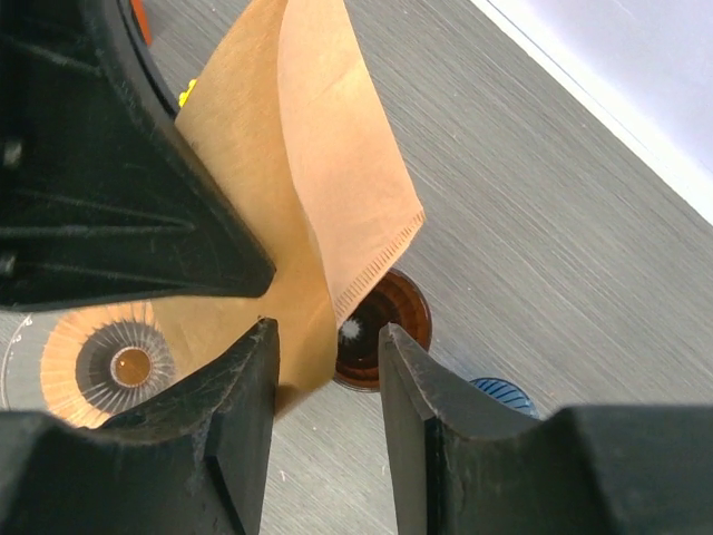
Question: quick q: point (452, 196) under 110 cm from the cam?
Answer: yep

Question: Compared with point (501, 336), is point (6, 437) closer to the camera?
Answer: yep

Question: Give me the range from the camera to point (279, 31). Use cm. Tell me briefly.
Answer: About 11.1 cm from the camera.

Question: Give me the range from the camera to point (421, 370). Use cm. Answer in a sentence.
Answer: I'd estimate 10.1 cm.

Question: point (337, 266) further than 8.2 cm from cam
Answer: yep

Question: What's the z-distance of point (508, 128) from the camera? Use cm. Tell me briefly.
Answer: Looks like 54.9 cm.

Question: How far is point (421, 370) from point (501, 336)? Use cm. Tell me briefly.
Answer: About 43.2 cm apart.

